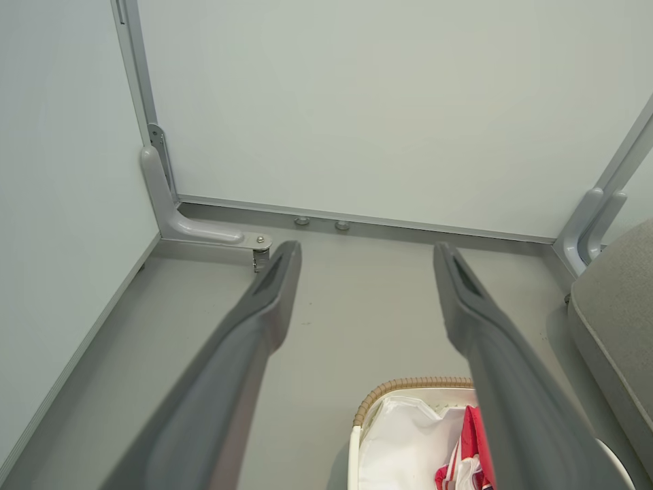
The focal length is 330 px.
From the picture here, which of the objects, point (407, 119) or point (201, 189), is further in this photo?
point (201, 189)

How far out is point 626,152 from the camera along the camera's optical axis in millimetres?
621

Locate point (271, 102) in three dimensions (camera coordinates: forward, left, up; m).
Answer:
(0.598, 0.099, 0.256)

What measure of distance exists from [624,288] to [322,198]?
1.827ft

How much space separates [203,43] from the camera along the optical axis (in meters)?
0.540

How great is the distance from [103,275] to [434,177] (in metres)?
0.603

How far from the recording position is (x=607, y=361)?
0.477 metres

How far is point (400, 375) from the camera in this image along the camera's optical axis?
0.548 meters

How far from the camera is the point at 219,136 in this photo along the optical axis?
2.106 ft

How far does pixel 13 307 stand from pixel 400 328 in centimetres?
53.7

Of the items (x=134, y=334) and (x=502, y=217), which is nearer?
(x=134, y=334)

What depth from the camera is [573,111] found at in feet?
1.891

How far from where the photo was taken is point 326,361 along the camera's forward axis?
56.0 cm

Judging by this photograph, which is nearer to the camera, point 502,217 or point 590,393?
point 590,393

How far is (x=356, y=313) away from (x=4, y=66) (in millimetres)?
564

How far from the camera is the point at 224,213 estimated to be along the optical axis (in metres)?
0.802

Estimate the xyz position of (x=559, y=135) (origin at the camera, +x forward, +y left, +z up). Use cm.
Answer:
(60.8, -46.2, 21.7)

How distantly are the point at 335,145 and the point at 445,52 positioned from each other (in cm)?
25.3

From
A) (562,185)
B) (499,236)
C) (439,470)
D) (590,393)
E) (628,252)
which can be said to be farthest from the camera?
(499,236)

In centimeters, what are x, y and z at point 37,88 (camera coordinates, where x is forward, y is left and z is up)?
(33.0, 28.2, 15.3)

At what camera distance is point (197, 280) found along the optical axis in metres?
0.664

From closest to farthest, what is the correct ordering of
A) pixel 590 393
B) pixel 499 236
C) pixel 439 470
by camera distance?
pixel 439 470, pixel 590 393, pixel 499 236

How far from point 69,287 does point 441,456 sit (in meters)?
0.509
